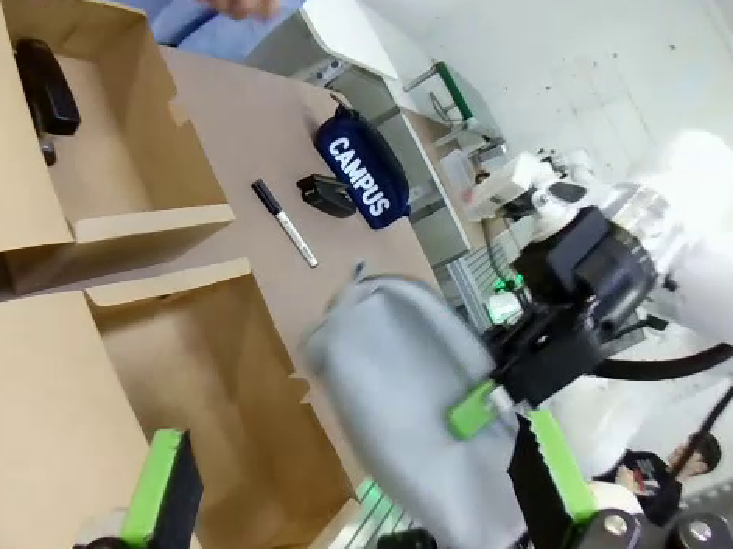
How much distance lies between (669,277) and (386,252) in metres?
0.628

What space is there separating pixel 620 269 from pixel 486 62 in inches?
132.81

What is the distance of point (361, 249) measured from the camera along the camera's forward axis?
915 mm

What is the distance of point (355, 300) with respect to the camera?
0.335m

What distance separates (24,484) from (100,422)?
0.066 m

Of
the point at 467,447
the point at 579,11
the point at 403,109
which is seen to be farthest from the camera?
the point at 579,11

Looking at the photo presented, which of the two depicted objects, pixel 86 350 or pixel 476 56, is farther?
pixel 476 56

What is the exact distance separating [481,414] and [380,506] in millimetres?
644

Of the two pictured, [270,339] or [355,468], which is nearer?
[270,339]

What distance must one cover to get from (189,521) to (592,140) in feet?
11.788

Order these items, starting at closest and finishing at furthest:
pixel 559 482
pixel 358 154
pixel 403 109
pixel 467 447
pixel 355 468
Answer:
1. pixel 559 482
2. pixel 467 447
3. pixel 355 468
4. pixel 358 154
5. pixel 403 109

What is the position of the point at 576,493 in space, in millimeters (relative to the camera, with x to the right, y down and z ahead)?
(44, 45, 105)

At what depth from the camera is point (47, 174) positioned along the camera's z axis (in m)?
0.315

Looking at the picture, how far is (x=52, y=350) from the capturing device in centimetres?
26.9

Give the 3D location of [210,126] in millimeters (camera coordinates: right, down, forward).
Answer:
(-192, -186, 671)

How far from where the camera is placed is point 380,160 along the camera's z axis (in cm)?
99.5

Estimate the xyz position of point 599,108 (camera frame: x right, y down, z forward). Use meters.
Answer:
(1.458, -1.033, 3.214)

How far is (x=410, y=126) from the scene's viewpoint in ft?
7.315

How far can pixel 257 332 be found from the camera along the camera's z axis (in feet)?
1.606

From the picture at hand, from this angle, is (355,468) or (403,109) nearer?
(355,468)

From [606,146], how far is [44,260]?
3.476 m

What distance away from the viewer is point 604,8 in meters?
3.058

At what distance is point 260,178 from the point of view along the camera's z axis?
72.6 centimetres
